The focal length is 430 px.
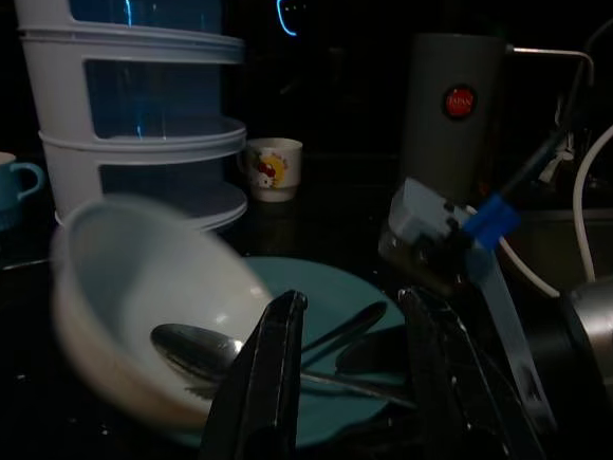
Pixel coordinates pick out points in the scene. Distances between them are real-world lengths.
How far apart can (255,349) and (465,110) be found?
581mm

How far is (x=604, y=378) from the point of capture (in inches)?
6.86

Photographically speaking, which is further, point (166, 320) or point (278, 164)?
point (278, 164)

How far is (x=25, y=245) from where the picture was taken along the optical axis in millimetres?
478

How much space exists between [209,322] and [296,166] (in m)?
0.408

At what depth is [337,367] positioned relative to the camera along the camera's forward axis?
0.283 m

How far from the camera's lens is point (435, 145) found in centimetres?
60.8

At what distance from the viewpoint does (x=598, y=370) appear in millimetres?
175

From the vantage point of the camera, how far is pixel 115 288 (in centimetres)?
25.6

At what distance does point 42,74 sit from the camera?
0.429 m

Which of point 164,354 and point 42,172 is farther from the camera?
point 42,172

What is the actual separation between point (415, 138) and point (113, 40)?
0.403 m

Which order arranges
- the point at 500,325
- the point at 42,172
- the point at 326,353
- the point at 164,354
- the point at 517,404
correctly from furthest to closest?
the point at 42,172, the point at 326,353, the point at 164,354, the point at 500,325, the point at 517,404

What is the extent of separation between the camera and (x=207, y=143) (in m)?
0.476

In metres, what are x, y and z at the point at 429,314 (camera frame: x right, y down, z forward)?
(0.026, 0.018, 0.089)

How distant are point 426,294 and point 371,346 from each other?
18.8 centimetres

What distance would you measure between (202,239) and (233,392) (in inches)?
8.02

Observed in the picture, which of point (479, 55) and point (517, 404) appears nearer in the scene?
point (517, 404)

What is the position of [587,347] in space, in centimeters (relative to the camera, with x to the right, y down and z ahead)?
(12.0, 5.0, 17.9)

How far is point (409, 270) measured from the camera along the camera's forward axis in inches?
7.84

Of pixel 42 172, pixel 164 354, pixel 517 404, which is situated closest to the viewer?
pixel 517 404

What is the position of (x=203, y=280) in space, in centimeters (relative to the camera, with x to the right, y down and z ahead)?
(-6.3, 3.1, 26.4)

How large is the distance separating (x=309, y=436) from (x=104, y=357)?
0.398 feet
